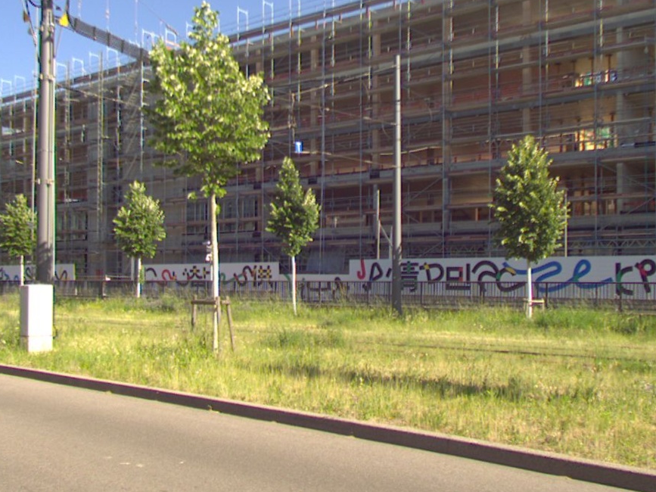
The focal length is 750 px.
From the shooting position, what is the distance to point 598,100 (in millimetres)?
45064

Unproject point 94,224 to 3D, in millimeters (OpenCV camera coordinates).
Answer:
(-22384, -1984, 70930)

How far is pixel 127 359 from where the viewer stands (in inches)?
462

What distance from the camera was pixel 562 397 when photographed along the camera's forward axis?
8798mm

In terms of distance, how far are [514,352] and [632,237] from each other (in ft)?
97.1

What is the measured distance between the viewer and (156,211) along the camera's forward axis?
123 ft

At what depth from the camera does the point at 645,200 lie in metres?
47.9

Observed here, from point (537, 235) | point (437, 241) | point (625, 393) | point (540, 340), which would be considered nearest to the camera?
point (625, 393)

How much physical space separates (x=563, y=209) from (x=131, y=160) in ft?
157

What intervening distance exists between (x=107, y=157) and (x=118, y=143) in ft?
7.71

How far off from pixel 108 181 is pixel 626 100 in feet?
143

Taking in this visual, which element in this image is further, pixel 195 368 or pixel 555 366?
pixel 555 366

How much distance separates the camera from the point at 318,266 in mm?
52967

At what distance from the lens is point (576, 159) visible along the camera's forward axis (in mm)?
45202

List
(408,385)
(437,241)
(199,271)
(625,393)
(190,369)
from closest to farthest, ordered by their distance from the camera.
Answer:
(408,385) < (625,393) < (190,369) < (437,241) < (199,271)

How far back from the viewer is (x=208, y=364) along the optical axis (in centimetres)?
1030

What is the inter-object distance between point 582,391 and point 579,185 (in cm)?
4220

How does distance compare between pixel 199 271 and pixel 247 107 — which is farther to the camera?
pixel 199 271

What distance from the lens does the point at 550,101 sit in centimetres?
4621

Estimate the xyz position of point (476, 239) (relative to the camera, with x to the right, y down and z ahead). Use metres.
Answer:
(8.96, -0.38, 46.57)

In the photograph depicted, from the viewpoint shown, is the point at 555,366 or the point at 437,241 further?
the point at 437,241

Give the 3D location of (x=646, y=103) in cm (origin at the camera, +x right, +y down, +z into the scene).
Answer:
(1670, -730, 4106)

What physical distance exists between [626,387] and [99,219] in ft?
215
